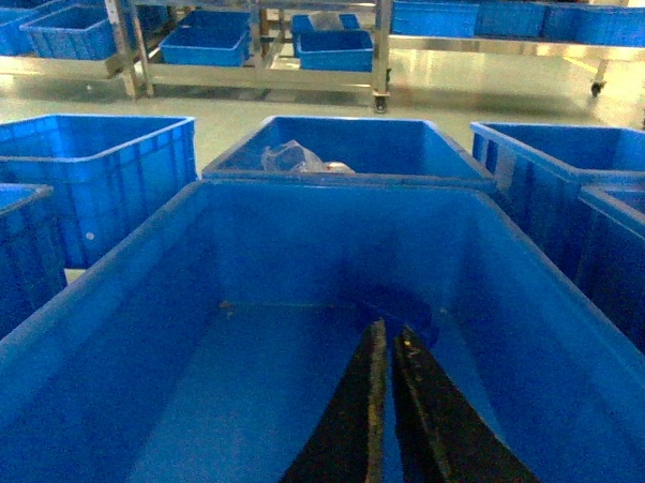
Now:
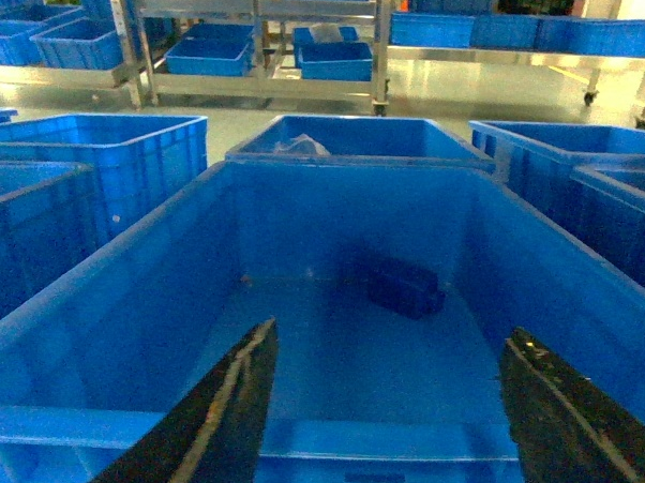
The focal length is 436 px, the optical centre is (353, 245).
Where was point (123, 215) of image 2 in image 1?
[98, 232]
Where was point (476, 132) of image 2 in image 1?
[477, 135]
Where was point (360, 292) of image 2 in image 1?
[348, 322]
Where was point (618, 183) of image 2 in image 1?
[631, 210]
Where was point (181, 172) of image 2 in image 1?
[165, 181]
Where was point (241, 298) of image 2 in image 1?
[219, 329]
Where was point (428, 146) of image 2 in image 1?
[426, 151]
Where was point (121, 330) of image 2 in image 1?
[52, 413]
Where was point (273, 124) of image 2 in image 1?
[263, 127]
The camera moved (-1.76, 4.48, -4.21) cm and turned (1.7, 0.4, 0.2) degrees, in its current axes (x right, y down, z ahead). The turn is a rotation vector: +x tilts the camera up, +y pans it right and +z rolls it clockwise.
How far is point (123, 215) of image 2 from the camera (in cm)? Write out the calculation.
Same point in image 1: (98, 232)
Lens distortion: small
Corrected for the turn = (98, 232) rotated by (-1.7, -0.4, -0.2) degrees = (94, 246)
Parallax in y = 246 − 215 = 31 px
Pixels from centre = 246 − 245 = 1 px
Depth = (focal length × move down − pixels from centre × move ahead) ÷ parallax = (436 × 4.48 − 1 × (-4.21)) ÷ 31 = (1953.28 − (-4.21)) ÷ 31 = 1957.49 ÷ 31 = 63.1 cm
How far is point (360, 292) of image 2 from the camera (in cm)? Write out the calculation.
Same point in image 1: (348, 322)
Lens distortion: small
Corrected for the turn = (348, 322) rotated by (-1.7, -0.4, -0.2) degrees = (345, 335)
Parallax in y = 335 − 292 = 43 px
Pixels from centre = 335 − 245 = 90 px
Depth = (focal length × move down − pixels from centre × move ahead) ÷ parallax = (436 × 4.48 − 90 × (-4.21)) ÷ 43 = (1953.28 − (-378.9)) ÷ 43 = 2332.18 ÷ 43 = 54.2 cm
